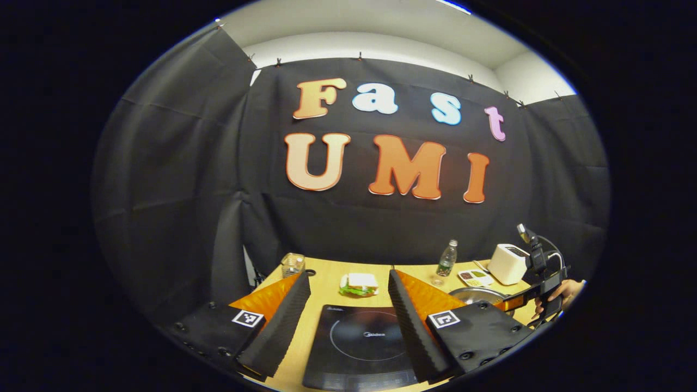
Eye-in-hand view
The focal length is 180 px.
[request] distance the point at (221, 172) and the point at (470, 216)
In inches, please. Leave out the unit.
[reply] 47.8
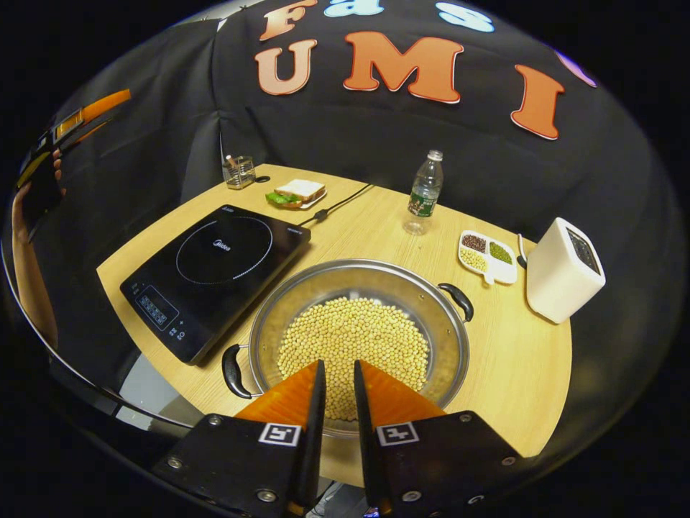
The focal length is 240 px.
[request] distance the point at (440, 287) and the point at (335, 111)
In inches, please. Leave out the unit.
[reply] 27.5
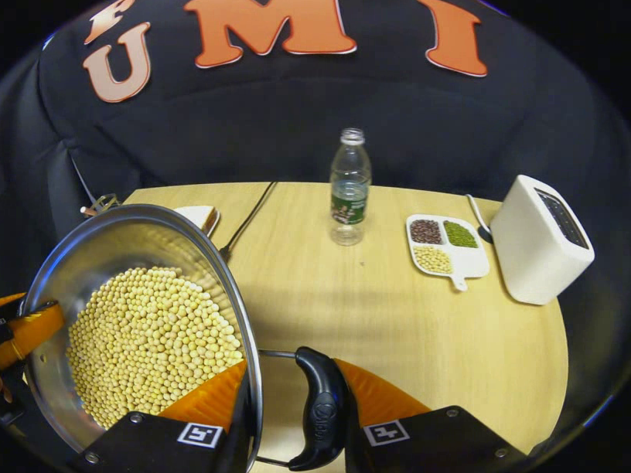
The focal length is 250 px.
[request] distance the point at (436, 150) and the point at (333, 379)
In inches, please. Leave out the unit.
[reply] 24.8
